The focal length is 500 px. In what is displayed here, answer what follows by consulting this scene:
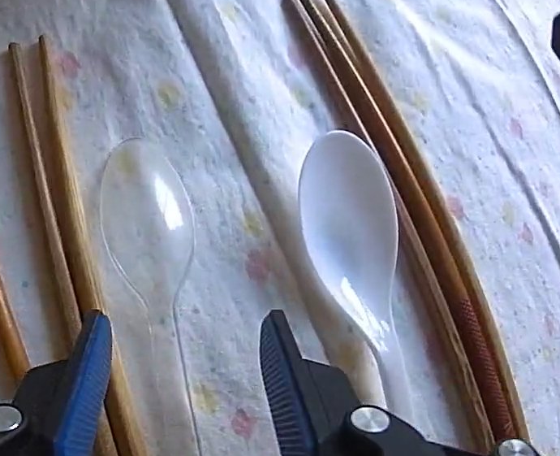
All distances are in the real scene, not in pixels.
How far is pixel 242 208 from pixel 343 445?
0.309ft

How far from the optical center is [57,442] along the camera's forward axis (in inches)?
2.69

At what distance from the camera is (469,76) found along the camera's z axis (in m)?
0.207

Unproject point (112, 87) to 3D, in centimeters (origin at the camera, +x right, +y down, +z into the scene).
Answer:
(-5.3, -4.5, 15.0)

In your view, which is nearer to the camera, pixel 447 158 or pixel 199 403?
pixel 199 403

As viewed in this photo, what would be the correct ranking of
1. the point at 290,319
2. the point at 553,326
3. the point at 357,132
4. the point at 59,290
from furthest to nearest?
the point at 553,326
the point at 357,132
the point at 290,319
the point at 59,290

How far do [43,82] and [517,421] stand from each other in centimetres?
21.6

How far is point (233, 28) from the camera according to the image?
16.8 centimetres

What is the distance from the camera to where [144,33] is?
0.157 metres

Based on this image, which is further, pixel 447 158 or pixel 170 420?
pixel 447 158

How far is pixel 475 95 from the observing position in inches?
8.11

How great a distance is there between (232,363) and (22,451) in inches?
3.31

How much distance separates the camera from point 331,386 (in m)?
0.090

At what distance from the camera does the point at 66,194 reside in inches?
5.32

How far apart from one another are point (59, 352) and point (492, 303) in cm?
15.9

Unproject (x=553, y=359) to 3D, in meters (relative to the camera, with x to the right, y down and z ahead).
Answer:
(0.125, 0.059, 0.196)

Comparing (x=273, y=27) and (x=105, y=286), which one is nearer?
(x=105, y=286)

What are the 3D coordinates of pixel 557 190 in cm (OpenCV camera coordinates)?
(13.6, -1.6, 21.6)

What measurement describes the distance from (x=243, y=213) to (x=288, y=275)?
0.024 m

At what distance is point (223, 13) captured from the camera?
168mm

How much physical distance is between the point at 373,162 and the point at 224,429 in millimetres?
98

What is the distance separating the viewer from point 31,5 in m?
0.145

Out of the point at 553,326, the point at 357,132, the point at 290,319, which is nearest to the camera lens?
the point at 290,319
